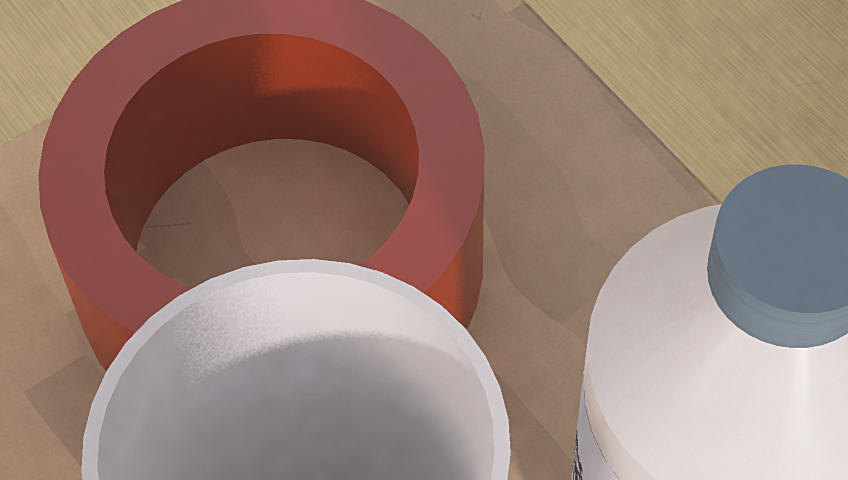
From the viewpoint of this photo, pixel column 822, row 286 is 32.4cm away.
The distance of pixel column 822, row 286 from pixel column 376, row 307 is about 9.8cm.
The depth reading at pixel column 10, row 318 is 49.1cm.
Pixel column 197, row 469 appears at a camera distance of 41.3cm.
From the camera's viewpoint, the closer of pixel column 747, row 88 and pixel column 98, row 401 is pixel column 98, row 401.
